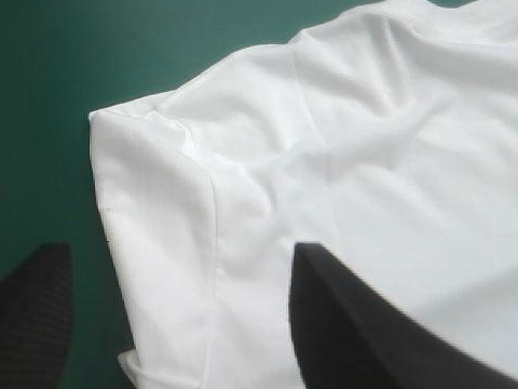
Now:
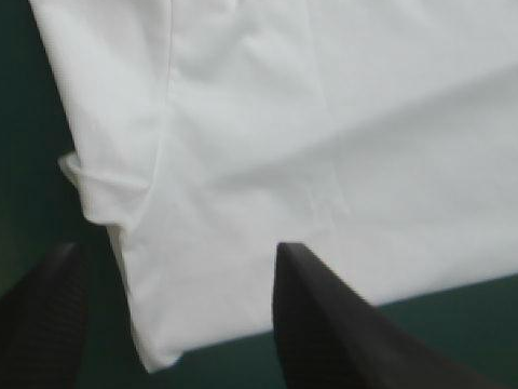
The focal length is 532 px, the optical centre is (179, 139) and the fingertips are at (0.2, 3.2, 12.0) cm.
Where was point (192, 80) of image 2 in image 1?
[236, 279]
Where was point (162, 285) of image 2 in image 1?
out of view
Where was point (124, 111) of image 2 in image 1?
[177, 310]
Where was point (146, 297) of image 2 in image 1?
out of view
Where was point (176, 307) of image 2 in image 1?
out of view
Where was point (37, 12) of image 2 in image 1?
[104, 218]
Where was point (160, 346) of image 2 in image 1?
out of view
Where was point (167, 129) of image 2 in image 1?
[216, 327]
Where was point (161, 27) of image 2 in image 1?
[207, 231]
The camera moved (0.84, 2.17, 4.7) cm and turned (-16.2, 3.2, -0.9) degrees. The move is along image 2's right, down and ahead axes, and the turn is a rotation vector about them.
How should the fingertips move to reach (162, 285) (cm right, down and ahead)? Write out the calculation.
In image 1: out of view, so can't triangulate
Depth by eye ≈ 28.7 cm
Right of the camera = (x − centre x) × depth ÷ focal length = (162 − 179) × 28.7 ÷ 532 = -0.9 cm
Down from the camera = (y − centre y) × depth ÷ focal length = (285 − 139) × 28.7 ÷ 532 = 7.9 cm
From the fingertips = (right, down, depth) − fingertips = (-0.9, 7.9, 28.7) − (0.2, 3.2, 12.0) = (-1.1, 4.7, 16.7) cm
Between the fingers? no
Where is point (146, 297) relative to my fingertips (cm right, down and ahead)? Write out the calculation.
In image 1: out of view, so can't triangulate
Depth by eye ≈ 28.3 cm
Right of the camera = (x − centre x) × depth ÷ focal length = (146 − 179) × 28.3 ÷ 532 = -1.8 cm
Down from the camera = (y − centre y) × depth ÷ focal length = (297 − 139) × 28.3 ÷ 532 = 8.4 cm
From the fingertips = (right, down, depth) − fingertips = (-1.8, 8.4, 28.3) − (0.2, 3.2, 12.0) = (-2.0, 5.2, 16.3) cm
Between the fingers? no
